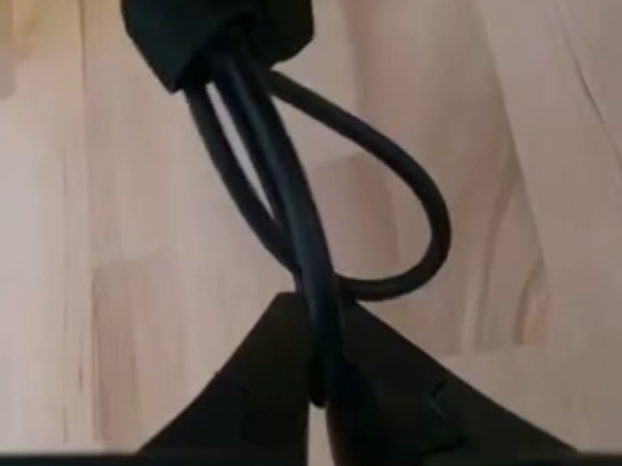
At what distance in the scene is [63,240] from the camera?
0.990 feet

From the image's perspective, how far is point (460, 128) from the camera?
0.789 feet

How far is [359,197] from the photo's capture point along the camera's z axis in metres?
0.25

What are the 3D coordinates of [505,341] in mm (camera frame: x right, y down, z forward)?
(63, 35, 222)

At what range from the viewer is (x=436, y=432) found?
6.4 centimetres

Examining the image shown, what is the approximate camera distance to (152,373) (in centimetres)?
27.0

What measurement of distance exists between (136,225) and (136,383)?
68 mm

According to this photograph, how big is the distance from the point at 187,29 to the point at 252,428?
2.18 inches

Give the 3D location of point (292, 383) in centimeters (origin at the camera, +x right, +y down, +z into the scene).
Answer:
(-0.2, 1.7, 7.5)

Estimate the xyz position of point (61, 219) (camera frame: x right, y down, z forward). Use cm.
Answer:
(-11.9, -0.6, 30.5)

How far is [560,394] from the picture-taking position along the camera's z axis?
213 mm

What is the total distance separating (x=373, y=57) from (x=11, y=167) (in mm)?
193

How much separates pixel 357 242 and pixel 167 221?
3.42 inches

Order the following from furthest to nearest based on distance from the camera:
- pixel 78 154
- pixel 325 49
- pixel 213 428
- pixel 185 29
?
pixel 78 154, pixel 325 49, pixel 185 29, pixel 213 428

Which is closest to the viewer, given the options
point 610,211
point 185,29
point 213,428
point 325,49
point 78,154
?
point 213,428

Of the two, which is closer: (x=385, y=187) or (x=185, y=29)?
(x=185, y=29)

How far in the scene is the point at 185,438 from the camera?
0.06 meters

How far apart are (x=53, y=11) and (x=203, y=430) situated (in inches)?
12.92

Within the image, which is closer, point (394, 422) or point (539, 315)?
point (394, 422)

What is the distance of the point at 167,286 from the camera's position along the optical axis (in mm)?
275

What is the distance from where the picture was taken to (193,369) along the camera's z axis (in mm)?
264

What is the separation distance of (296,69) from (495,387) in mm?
144

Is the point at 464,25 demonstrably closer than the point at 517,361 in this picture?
No
